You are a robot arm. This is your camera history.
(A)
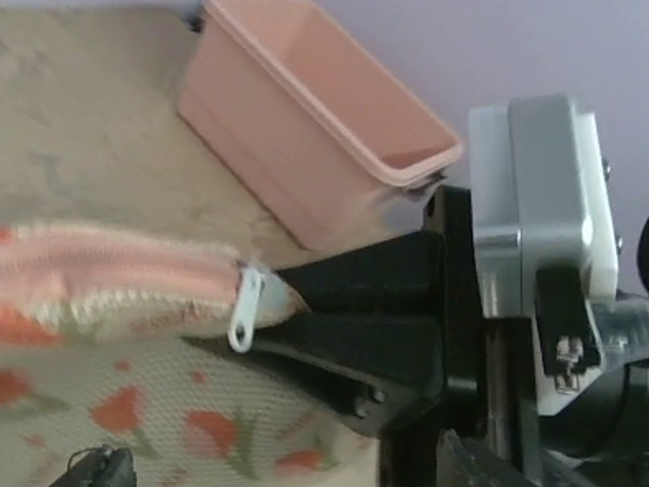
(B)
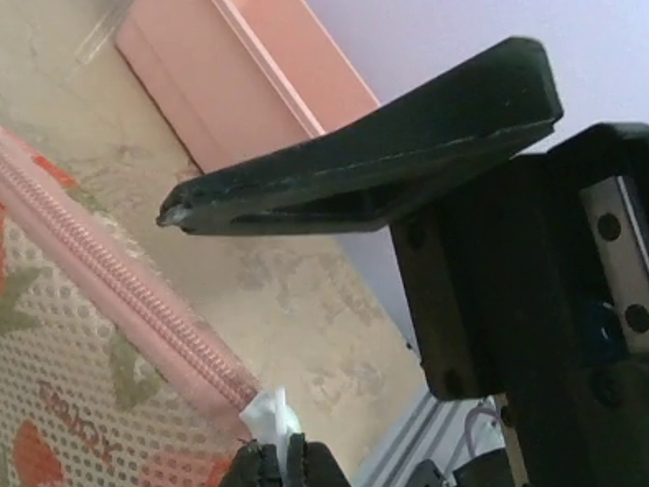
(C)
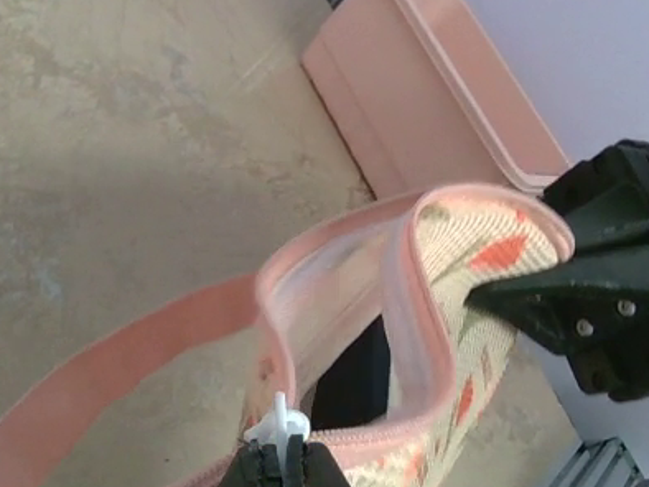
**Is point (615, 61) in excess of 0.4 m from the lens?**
Yes.

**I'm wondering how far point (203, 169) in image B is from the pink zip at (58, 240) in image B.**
0.547 m.

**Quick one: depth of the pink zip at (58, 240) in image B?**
0.130 m.

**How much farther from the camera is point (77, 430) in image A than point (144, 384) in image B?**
0.093 m.

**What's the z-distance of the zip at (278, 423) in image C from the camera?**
0.094 m.

